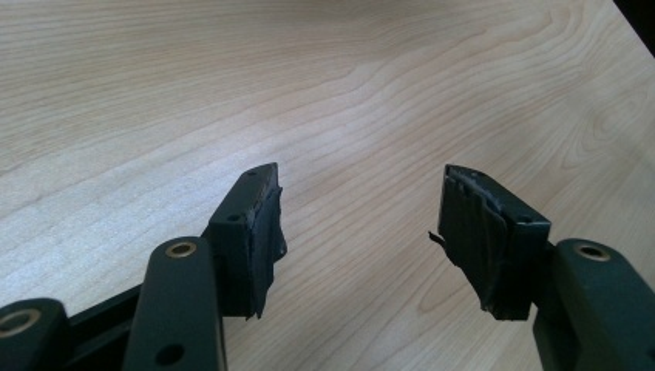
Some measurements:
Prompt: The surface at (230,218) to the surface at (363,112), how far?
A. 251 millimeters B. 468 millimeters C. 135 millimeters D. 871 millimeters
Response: C. 135 millimeters

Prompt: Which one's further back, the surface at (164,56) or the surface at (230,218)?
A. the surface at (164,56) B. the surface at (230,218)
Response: A. the surface at (164,56)

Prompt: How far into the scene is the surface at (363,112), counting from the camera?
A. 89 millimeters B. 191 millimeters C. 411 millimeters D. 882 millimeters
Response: B. 191 millimeters

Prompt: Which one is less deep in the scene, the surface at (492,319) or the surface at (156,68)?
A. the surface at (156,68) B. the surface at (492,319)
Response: A. the surface at (156,68)

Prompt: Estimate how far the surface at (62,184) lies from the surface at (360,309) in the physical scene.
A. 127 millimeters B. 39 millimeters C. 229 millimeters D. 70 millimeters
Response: A. 127 millimeters

